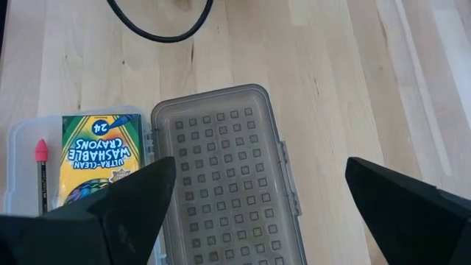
### Looking at the image, how far left or right of the fingertips is the green-yellow crayon box located at (99,150)? Answer in a sentence.
For the fingers to line up with the green-yellow crayon box located at (99,150), the hand should shift 14.0 centimetres left.

### Looking at the image, how far left or right of the fingertips is the grey dotted lid located at (229,177)? Answer in a sentence.
For the fingers to line up with the grey dotted lid located at (229,177), the hand should shift 1.7 centimetres left.

### camera image wise should i go up or down to be aiming at the grey dotted lid located at (229,177)
Answer in a sentence.
As shown by the wrist cam, the gripper reaches the grey dotted lid located at (229,177) in aim by moving down.

### Would the hand remain short of the green-yellow crayon box located at (99,150) following a 6.2 centimetres forward move along its axis?
yes

### How far ahead of the fingertips is the grey dotted lid located at (229,177), measured along the gripper's pointing direction? Answer in a sentence.
In the gripper's forward direction, the gap from the tips to the grey dotted lid located at (229,177) measures 14.3 centimetres.

